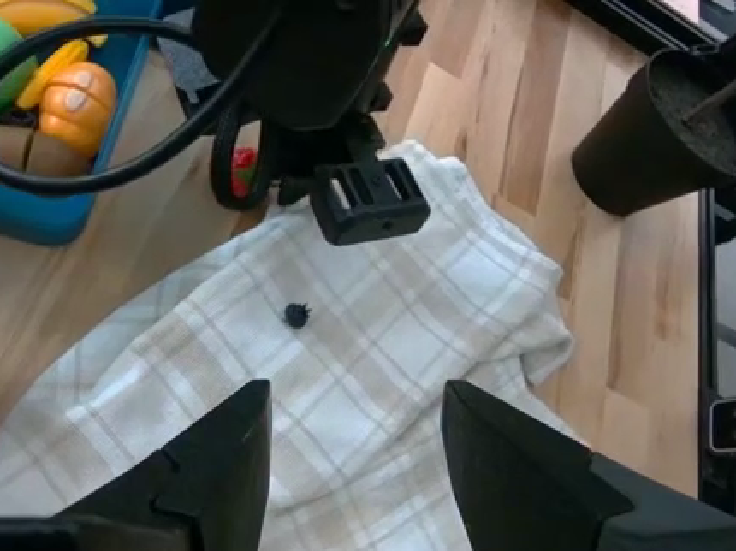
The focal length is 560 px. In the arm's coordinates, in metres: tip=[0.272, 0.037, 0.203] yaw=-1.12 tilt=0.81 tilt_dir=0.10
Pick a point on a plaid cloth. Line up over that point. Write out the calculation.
Plaid cloth: at (433, 302)
Spot straight below the gripper: (199, 498)
Gap right in the picture ≈ 0.145 m
Gap up in the picture ≈ 0.131 m
Picture right, in the arm's axes = (cos(yaw), sin(yaw)) = (cos(-1.12), sin(-1.12)) = (0.436, -0.900)
Picture up, in the arm's axes = (-sin(yaw), cos(yaw)) = (0.900, 0.436)
Move = gap right × picture right + gap up × picture up = 0.145 × (0.436, -0.900) + 0.131 × (0.900, 0.436) = (0.181, -0.073) m
Target = tip + move = (0.272, 0.037) + (0.181, -0.073) = (0.453, -0.036) m
Distance to move = √(0.181² + (-0.073)²) = 0.195 m
Lined up before the move (within 0.02 m)? 0.195 ≥ 0.02, so no
